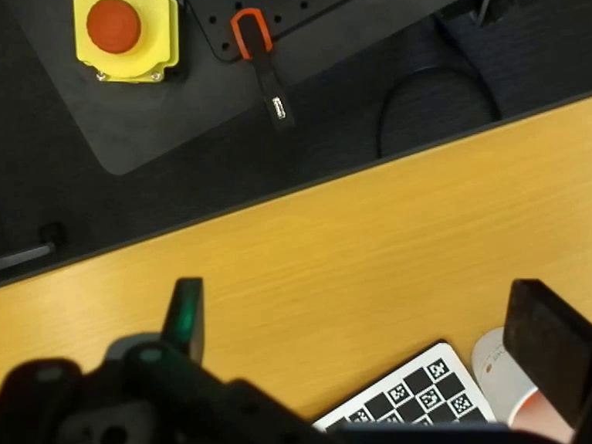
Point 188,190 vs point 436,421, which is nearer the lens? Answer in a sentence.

That's point 436,421.

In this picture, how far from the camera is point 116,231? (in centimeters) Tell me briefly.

Approximately 136.3cm.

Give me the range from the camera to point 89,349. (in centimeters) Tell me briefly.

Looks like 49.1cm.

